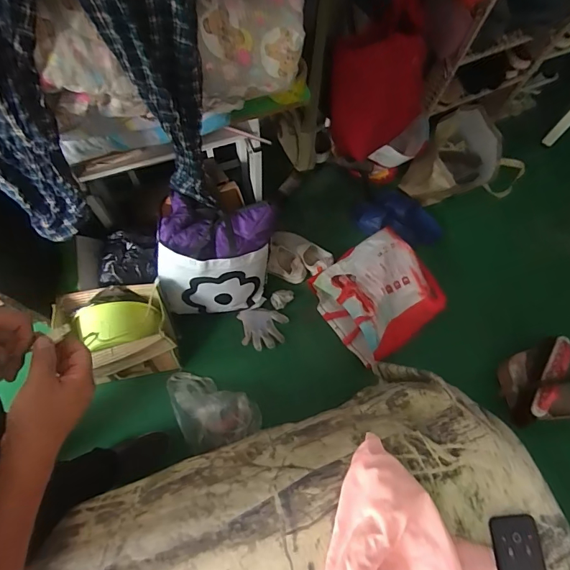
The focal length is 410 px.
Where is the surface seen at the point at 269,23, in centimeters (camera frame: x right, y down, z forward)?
(-2.6, -42.5, 66.5)

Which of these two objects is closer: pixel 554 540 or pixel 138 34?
pixel 138 34

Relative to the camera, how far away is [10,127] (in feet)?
2.00

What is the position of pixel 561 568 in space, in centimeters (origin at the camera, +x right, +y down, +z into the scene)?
(42.8, 44.0, 64.0)

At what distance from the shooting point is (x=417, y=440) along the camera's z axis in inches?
28.85

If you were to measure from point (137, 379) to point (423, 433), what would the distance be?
1.01m

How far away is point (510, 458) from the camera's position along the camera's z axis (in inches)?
27.88

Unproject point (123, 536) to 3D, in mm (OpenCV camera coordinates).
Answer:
(-261, 407, 672)

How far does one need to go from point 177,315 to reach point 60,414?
101.9cm

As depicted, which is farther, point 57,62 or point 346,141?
point 346,141

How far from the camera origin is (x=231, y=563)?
615 mm

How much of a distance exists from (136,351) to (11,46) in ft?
2.82

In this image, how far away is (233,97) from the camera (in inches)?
30.40

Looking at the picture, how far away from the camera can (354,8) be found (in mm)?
1086

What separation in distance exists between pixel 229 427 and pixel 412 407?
2.195 ft

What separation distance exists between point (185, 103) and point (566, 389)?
142.2cm

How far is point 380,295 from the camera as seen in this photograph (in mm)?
1406

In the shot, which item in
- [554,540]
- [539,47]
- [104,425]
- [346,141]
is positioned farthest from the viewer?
[539,47]

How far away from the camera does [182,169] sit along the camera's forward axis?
84.8 centimetres

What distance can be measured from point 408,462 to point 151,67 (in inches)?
29.38

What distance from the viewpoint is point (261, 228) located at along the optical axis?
1.27 meters

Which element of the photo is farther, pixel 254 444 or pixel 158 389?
pixel 158 389

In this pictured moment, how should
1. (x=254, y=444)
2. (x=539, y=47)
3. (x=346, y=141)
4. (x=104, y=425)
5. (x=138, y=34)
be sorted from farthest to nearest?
1. (x=539, y=47)
2. (x=104, y=425)
3. (x=346, y=141)
4. (x=254, y=444)
5. (x=138, y=34)
